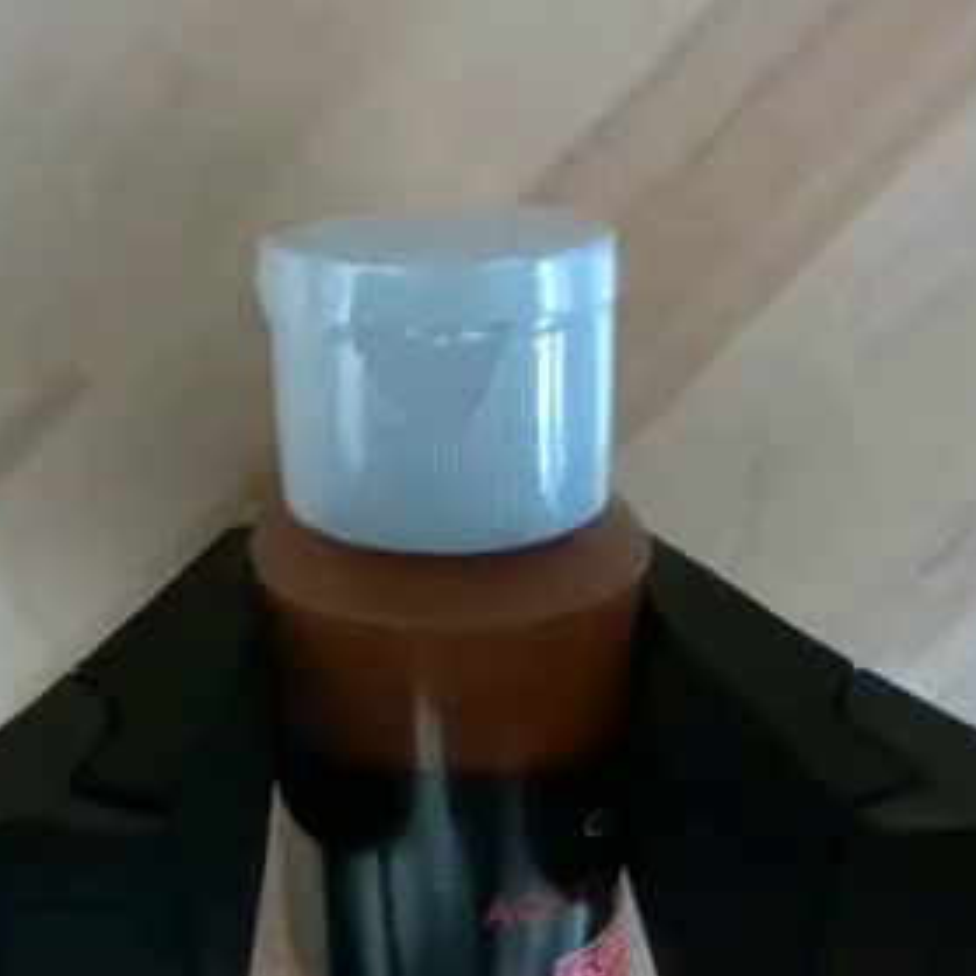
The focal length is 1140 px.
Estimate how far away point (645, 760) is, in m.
0.086
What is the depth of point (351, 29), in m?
0.101
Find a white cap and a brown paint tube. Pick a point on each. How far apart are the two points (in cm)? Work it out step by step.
White cap: at (439, 313), depth ≈ 7.8 cm
Brown paint tube: at (456, 641), depth ≈ 7.8 cm
Offset across the image ≈ 2.2 cm
Depth offset = 7.8 - 7.8 = 0.0 cm
Straight-line distance = sqrt(offset across the image^2 + depth offset^2) = sqrt(2.2^2 + 0.0^2) = 2.2 cm
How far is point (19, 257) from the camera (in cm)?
10.4
